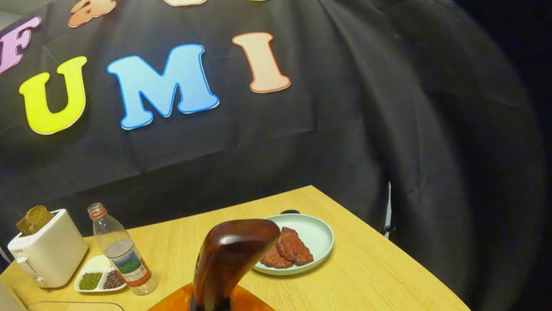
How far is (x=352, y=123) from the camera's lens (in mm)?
805

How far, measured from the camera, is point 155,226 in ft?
1.86

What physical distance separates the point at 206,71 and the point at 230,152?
321 millimetres

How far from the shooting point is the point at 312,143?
32.69 inches

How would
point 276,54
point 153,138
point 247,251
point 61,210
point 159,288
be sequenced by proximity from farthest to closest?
point 276,54 → point 153,138 → point 61,210 → point 159,288 → point 247,251

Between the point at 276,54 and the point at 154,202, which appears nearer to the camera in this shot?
the point at 154,202

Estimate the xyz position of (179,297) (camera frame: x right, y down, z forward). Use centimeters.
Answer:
(-5.0, 9.2, 9.7)

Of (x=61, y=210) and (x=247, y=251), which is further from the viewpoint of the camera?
(x=61, y=210)

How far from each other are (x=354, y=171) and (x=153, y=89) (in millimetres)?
772

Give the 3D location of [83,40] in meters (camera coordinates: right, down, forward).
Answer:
(-0.644, -0.551, 0.516)

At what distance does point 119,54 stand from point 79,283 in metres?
0.81

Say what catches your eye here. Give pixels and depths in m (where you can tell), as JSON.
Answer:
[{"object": "bottle", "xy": [121, 257], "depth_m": 0.269}, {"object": "wooden spoon", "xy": [228, 261]}, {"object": "wooden table", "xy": [376, 289], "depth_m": 0.272}, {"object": "toaster", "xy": [51, 256], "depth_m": 0.259}]

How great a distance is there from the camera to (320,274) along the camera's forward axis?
0.33 m

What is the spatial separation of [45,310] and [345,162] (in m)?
1.04

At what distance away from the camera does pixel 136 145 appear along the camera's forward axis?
0.63m

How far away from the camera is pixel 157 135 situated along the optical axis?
65.1 cm

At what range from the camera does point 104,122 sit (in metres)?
0.58

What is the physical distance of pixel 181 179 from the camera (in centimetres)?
68.7
